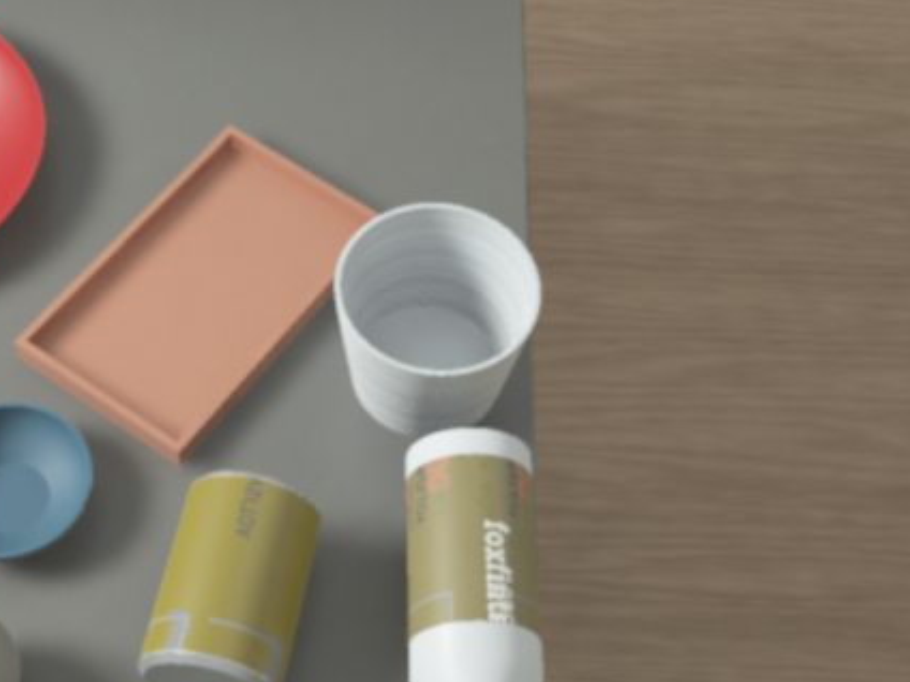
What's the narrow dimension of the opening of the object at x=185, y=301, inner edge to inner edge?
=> Approx. 11cm.
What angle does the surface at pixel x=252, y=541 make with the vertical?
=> Approx. 77 deg.
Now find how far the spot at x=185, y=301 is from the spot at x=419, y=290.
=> Approx. 14cm.
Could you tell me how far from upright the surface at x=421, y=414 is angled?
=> Approx. 8 deg.
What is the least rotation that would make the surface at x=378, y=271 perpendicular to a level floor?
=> Approx. 8 deg.
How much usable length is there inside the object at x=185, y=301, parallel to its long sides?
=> Approx. 20cm.
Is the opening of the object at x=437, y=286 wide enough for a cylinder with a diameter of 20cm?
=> No.
